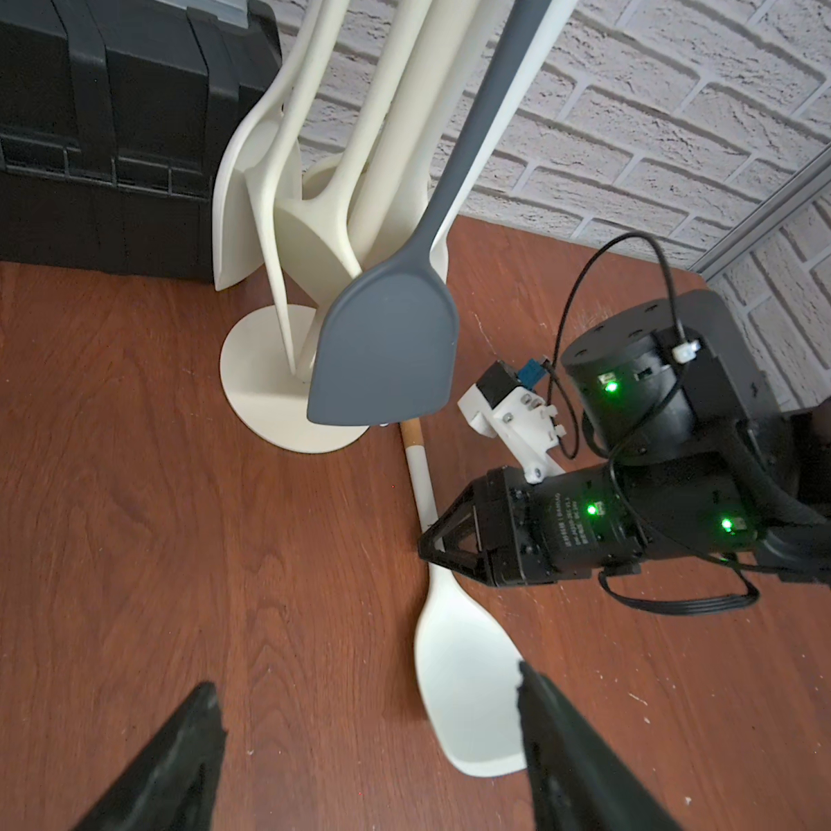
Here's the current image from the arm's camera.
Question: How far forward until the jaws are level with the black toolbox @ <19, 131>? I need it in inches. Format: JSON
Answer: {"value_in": 9.9}

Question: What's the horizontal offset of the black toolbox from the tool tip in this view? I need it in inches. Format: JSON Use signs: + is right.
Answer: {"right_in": -8.1}

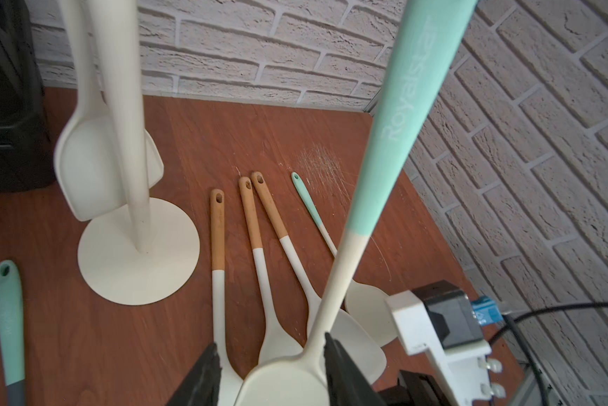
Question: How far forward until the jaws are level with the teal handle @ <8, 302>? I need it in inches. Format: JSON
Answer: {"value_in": 4.5}

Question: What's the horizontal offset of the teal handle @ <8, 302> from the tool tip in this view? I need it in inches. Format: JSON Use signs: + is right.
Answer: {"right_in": -10.7}

